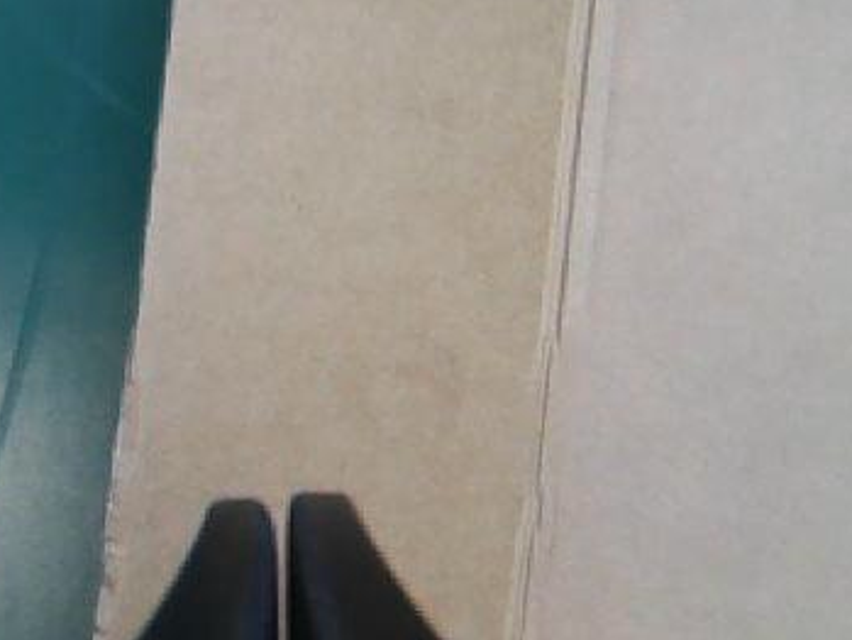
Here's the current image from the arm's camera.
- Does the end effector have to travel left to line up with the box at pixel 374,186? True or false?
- false
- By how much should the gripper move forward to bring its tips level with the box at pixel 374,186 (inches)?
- Looks like 5.9 inches.
